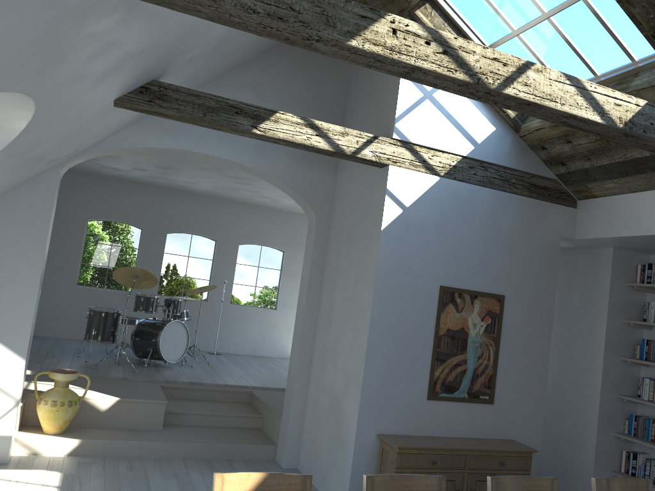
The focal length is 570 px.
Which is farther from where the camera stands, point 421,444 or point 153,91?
point 421,444

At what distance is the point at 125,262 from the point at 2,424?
5.59 m

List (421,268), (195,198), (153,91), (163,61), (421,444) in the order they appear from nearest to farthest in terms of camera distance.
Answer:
(163,61) < (153,91) < (421,444) < (421,268) < (195,198)

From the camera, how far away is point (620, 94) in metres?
3.49

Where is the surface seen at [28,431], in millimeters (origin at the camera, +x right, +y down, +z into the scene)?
(-2909, 1814, 5518)

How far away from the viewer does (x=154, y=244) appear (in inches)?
414

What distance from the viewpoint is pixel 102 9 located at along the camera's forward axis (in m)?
2.66

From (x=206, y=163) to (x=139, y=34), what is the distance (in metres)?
4.69

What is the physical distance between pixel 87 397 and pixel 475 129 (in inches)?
189

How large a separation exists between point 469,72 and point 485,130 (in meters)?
2.53

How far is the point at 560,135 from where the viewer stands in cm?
526

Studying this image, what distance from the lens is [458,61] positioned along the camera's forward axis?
3.06m

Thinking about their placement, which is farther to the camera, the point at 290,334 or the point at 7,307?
the point at 290,334

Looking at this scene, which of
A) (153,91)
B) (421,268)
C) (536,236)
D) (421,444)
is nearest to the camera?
(153,91)

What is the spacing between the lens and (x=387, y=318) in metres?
5.04

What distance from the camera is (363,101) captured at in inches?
233

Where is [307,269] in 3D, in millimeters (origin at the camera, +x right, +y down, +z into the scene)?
(-213, 262, 6198)

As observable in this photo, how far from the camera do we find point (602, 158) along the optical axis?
5172mm

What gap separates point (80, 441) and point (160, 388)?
1.44m

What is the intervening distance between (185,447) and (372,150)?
3562 mm

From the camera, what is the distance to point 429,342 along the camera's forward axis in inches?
204

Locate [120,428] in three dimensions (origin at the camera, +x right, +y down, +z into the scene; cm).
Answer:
(-221, 195, 606)

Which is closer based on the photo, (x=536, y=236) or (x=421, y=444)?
(x=421, y=444)
